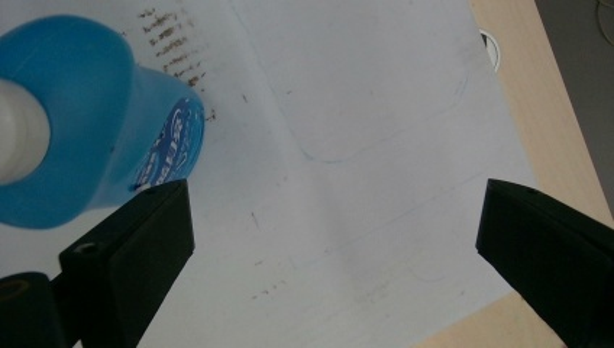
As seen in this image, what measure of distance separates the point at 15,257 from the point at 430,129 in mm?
378

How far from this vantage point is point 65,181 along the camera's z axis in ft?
0.371

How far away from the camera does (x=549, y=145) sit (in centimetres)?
33.2

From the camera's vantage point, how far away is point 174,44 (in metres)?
0.266

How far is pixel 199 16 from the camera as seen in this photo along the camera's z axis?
267 mm

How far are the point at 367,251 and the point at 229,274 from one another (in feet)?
0.418

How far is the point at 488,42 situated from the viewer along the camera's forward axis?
1.020ft

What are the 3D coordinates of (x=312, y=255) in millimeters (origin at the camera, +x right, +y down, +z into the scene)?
(5, 75, 289)

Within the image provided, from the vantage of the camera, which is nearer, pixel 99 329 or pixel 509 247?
pixel 99 329

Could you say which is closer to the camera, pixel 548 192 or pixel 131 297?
pixel 131 297

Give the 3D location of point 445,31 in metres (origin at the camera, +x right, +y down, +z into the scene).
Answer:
(0.130, -0.133, 0.293)

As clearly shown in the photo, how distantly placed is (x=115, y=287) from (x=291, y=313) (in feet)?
0.832

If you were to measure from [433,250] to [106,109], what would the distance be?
28.8cm

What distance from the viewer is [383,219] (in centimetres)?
29.5

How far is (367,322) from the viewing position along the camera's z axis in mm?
298

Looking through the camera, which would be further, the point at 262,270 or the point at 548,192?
the point at 548,192

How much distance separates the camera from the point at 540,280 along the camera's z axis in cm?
7.5

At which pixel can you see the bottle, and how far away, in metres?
(93, 137), 0.114 metres
